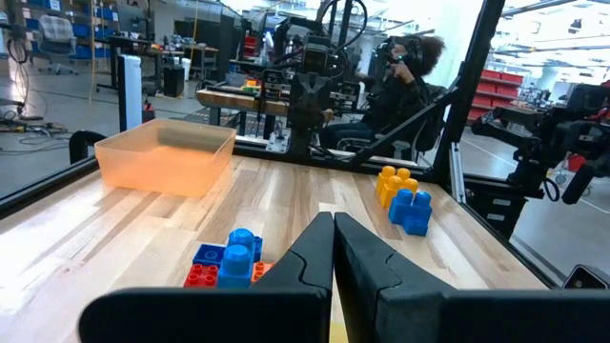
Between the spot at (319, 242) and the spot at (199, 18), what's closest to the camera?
The spot at (319, 242)
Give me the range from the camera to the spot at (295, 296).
3.5 cm
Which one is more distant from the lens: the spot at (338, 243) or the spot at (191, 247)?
The spot at (191, 247)
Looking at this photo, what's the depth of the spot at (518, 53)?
414.9 cm
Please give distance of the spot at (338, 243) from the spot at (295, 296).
5.4 cm
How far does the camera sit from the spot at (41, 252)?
34.1 cm
